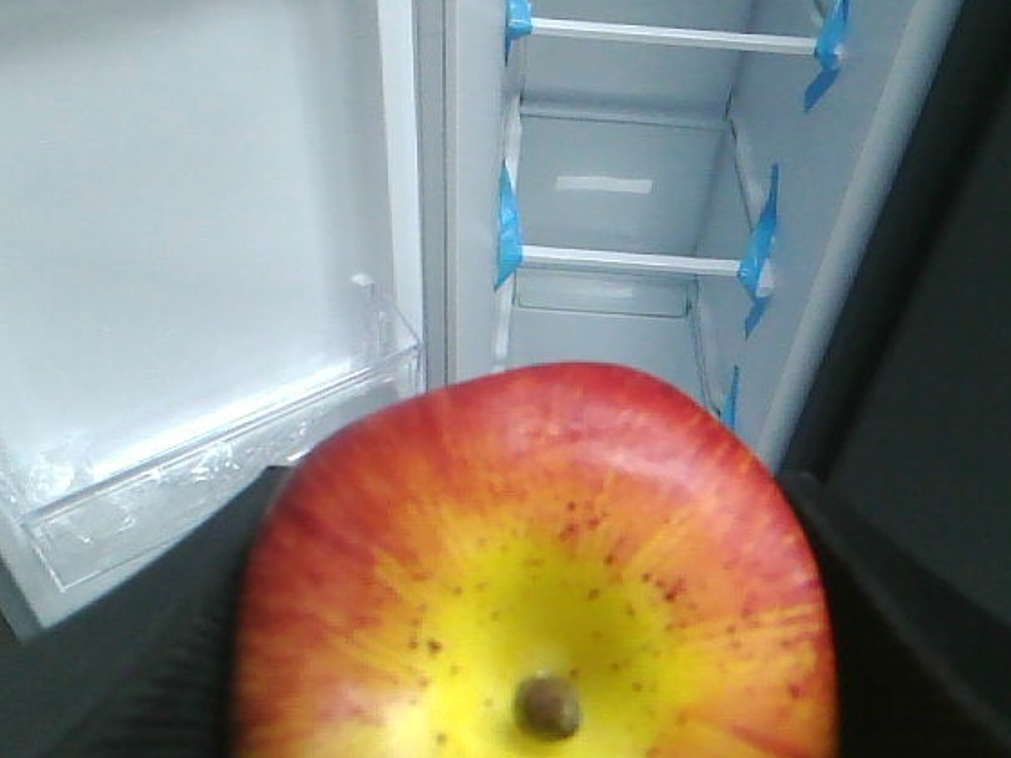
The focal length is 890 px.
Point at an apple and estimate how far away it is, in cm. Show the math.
Position in the image: (535, 567)
Opposite edges: (250, 569), (815, 569)
Size in the image = 815 - 250 = 565 px
True size ~ 5.8 cm
Distance = focal length * true size / size in the image = 890 * 5.8 / 565 = 9.1 cm
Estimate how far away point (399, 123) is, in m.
0.58
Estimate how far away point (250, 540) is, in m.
0.09
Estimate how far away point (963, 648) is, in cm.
8.2
